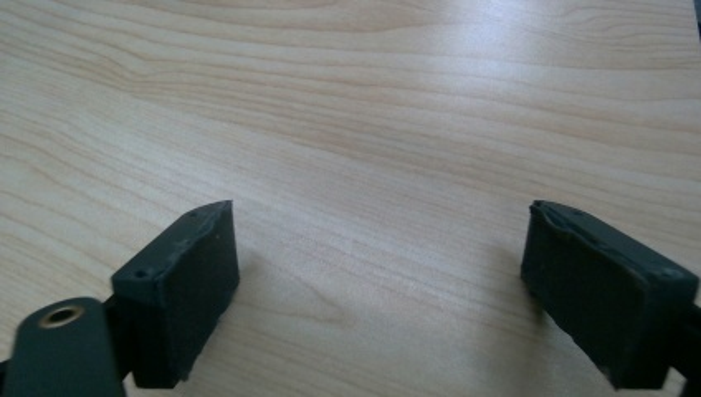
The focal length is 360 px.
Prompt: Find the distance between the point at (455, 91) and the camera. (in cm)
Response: Approx. 13.6 cm.

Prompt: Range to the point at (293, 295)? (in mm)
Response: Approx. 100 mm.

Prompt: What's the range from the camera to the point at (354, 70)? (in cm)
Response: Approx. 14.1 cm.

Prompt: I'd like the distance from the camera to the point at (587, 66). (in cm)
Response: Approx. 14.2 cm.

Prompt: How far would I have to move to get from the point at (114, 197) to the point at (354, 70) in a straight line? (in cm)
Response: Approx. 9.6 cm.

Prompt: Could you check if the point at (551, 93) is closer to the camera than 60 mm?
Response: No.

